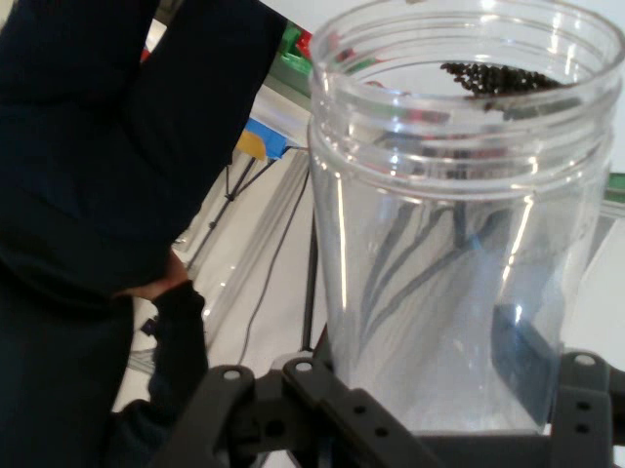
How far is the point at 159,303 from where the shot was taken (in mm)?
1022

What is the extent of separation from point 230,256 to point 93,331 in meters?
1.978

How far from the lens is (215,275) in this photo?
302.1cm

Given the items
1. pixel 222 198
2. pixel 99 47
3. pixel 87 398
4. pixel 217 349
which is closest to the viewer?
pixel 99 47

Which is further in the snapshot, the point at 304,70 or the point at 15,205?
the point at 304,70

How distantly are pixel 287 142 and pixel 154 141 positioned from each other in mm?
1354

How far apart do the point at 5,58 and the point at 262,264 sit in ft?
6.058

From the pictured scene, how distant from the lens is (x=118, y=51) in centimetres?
85.5

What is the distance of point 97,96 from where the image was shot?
865 millimetres

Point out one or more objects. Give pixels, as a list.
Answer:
- jar [460,224]

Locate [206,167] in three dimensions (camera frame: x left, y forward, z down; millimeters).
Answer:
(170, 949, -108)

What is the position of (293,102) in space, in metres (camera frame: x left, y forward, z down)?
(0.041, 1.271, -0.284)

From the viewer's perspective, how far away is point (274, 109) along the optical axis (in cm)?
153.0

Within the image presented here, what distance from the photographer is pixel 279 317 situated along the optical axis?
2.118m

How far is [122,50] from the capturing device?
85.8 cm

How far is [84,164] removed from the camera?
86.6cm

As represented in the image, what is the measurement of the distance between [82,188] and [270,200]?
77.92 inches

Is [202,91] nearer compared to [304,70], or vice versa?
[202,91]
